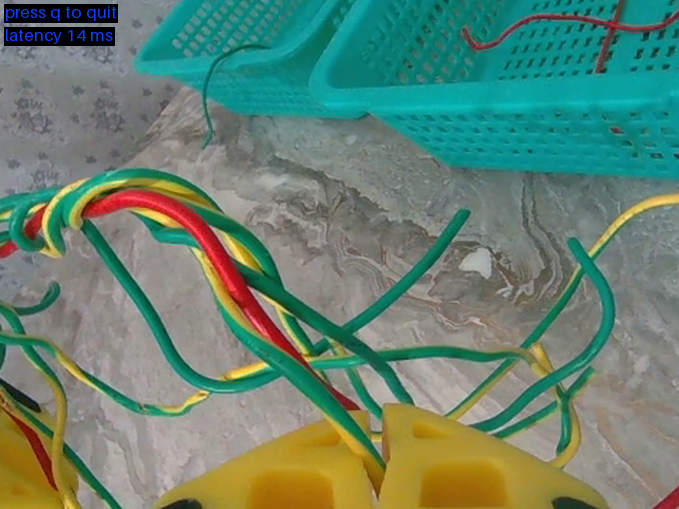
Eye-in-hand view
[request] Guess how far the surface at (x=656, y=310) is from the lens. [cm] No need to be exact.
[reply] 25 cm
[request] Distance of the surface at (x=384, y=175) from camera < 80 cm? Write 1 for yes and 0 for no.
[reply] 1
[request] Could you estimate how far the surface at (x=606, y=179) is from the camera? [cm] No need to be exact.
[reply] 30 cm
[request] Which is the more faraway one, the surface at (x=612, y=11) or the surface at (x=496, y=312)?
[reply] the surface at (x=612, y=11)
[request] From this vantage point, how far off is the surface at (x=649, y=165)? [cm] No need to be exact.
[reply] 26 cm
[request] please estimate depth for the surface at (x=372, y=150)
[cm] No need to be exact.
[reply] 43 cm
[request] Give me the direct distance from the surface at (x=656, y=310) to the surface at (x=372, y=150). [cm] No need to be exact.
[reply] 24 cm
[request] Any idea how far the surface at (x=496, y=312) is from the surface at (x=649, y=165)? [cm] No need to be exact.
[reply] 11 cm
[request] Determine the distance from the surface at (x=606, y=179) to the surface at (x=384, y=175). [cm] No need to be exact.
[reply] 16 cm
